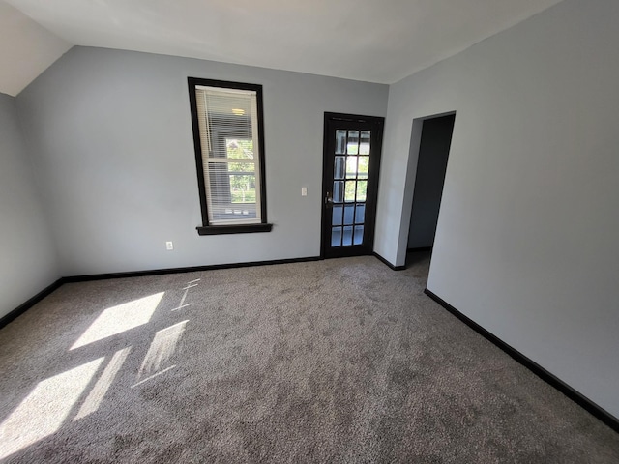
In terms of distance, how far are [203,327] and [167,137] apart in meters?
2.15

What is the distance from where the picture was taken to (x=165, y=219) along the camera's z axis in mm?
3035

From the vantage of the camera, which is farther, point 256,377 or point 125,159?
point 125,159

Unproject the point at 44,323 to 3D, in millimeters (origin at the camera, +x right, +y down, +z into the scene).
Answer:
(-2457, 849, 2246)

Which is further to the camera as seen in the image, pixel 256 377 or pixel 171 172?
pixel 171 172

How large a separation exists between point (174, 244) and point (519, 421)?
3615 mm

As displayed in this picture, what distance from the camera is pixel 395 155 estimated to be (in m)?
3.36

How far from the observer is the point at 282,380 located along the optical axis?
5.66 feet

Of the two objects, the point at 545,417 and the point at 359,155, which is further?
the point at 359,155

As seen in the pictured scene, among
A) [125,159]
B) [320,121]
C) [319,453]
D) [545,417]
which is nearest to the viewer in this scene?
[319,453]

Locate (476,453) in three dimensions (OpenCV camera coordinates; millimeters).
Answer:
(900, 1197, 1305)

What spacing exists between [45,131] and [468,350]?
4580 mm

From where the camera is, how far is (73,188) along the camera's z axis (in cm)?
269

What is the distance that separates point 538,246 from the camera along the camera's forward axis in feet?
5.89

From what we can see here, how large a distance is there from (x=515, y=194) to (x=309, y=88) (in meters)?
2.53

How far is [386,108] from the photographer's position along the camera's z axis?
348cm

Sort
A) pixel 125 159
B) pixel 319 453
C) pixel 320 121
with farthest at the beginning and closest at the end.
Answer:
pixel 320 121 → pixel 125 159 → pixel 319 453

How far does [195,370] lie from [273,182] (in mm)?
2270

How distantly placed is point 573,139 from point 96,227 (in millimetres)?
4442

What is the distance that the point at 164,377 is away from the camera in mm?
1732

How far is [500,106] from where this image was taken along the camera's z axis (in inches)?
78.0

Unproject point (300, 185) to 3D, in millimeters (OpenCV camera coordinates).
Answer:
(-129, -658, 3391)

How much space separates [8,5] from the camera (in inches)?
69.0
